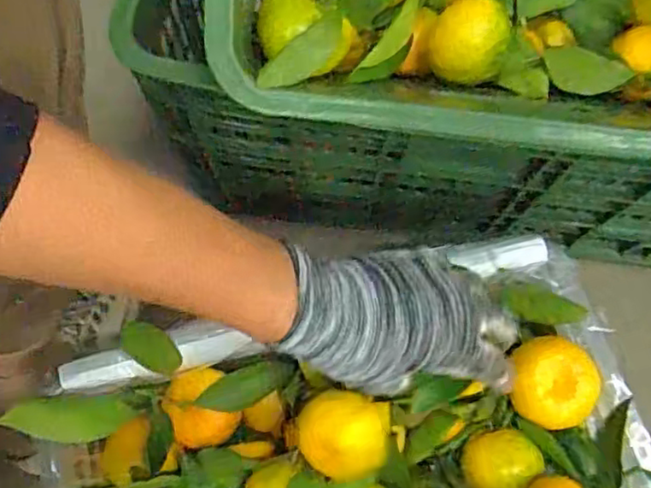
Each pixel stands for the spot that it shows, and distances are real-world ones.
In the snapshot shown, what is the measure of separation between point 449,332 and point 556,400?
0.470 ft

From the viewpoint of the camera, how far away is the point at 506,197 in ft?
1.862

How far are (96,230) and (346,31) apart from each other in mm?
207

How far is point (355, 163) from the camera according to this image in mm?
543

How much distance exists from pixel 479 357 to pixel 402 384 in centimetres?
5.2

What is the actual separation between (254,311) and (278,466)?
8.33 inches

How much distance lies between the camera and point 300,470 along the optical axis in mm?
486

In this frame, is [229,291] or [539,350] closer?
[229,291]

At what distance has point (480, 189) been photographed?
0.559 meters

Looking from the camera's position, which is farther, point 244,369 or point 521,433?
point 244,369

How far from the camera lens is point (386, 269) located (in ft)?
1.232

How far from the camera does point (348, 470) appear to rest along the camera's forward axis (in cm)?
44.5

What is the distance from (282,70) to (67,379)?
0.273m

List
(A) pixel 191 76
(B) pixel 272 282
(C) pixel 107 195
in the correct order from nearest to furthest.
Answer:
1. (C) pixel 107 195
2. (B) pixel 272 282
3. (A) pixel 191 76

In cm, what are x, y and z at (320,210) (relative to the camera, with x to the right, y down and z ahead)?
(-0.5, -3.2, 62.8)

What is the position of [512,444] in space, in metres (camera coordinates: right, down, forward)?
(0.134, 0.144, 0.472)

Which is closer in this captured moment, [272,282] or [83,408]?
[272,282]

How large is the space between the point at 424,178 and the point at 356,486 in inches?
9.90

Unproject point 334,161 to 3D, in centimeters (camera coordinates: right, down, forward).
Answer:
(0.7, -6.9, 54.6)

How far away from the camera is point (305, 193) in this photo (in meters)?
0.619

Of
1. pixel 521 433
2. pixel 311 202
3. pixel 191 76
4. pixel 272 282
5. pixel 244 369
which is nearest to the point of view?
pixel 272 282

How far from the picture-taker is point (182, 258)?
305mm

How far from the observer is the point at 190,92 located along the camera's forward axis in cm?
45.0
